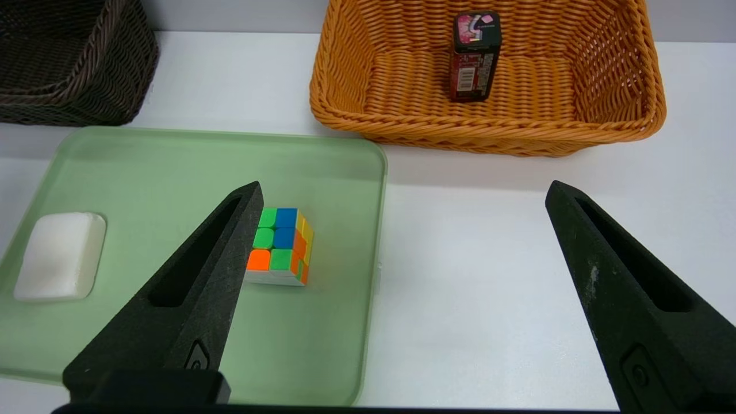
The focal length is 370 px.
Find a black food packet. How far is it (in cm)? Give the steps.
Position in the image: (475, 57)
Endpoints: (452, 55), (498, 57)
Apparent span = sqrt((498 - 452)**2 + (57 - 55)**2) = 46 px
True span ~ 4.2 cm
Depth = focal length * true span / apparent span = 370 * 4.2 / 46 = 33.8 cm
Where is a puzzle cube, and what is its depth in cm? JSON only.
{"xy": [281, 244], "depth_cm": 31.0}
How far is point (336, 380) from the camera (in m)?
0.318
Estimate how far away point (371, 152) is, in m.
0.400
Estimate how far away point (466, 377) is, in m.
0.311
